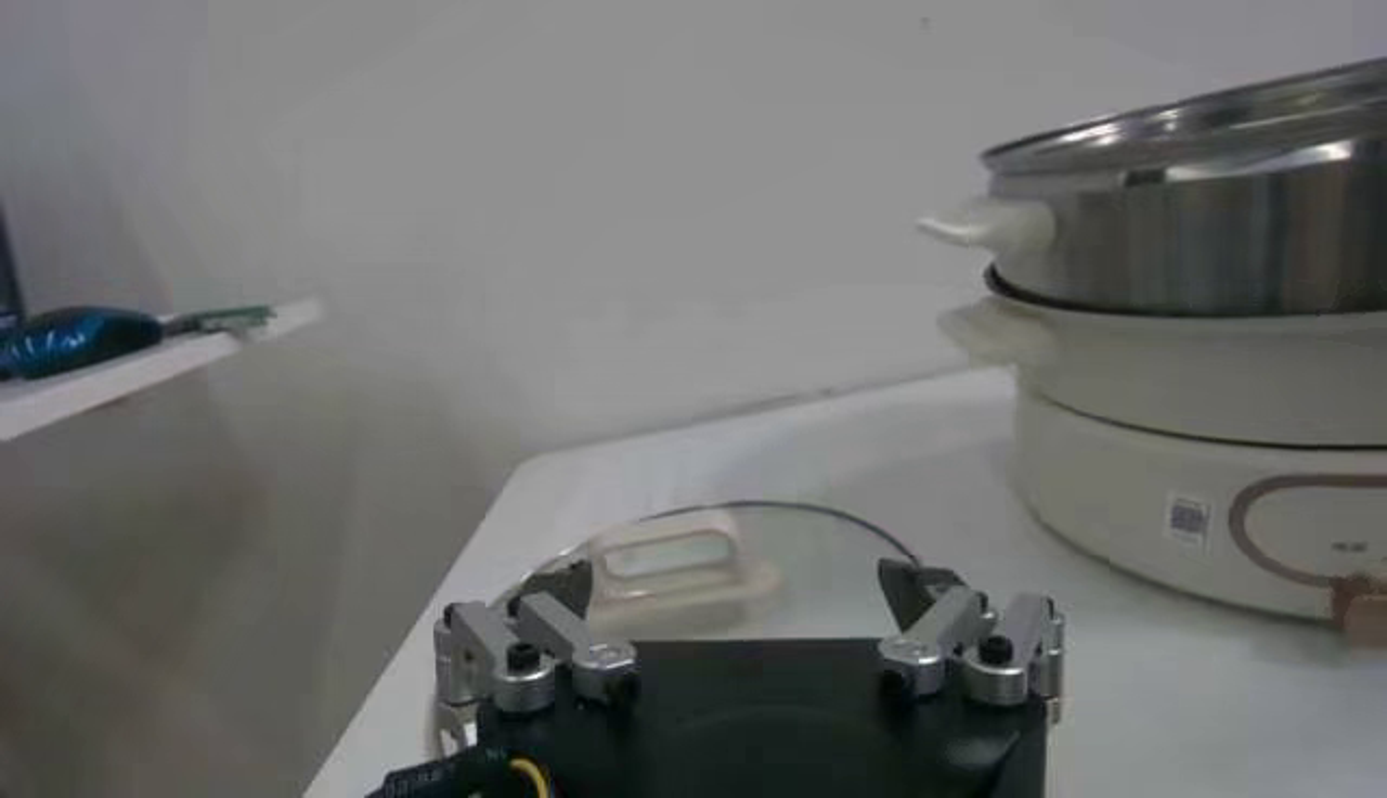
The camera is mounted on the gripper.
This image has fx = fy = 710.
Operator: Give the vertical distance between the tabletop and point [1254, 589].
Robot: Its height is 25 mm.
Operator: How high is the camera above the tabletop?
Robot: It's 249 mm up.
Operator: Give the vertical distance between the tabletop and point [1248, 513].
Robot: It's 63 mm up.
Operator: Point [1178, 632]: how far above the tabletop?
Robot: Its height is 0 mm.
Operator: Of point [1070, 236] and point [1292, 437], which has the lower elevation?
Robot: Point [1292, 437] is lower.
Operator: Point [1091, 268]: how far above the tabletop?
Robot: It's 169 mm up.
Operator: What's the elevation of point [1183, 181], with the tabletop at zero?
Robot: It's 205 mm up.
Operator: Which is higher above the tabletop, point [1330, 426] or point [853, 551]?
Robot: Point [1330, 426] is higher.
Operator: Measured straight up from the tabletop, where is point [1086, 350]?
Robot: It's 129 mm up.
